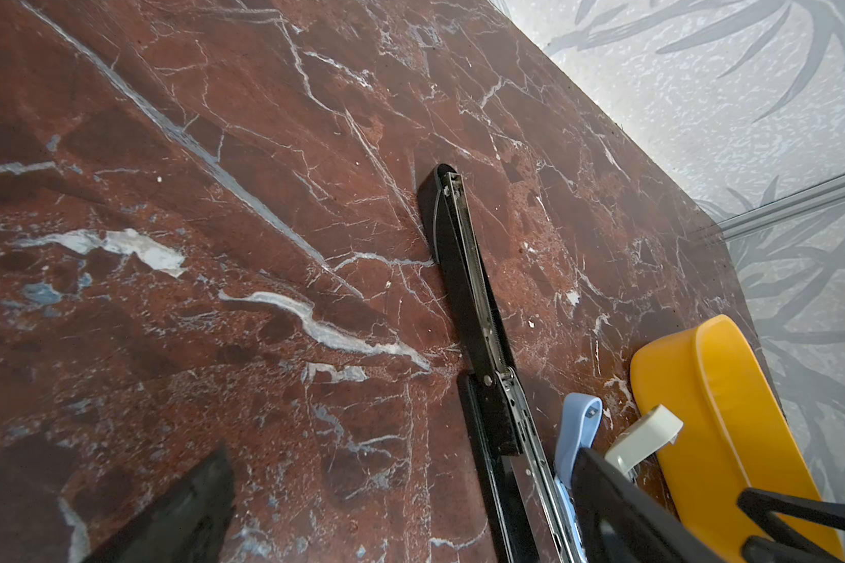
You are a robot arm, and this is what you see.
Right now, the yellow tray at (696, 370) is 30.9 cm from the gripper tips.
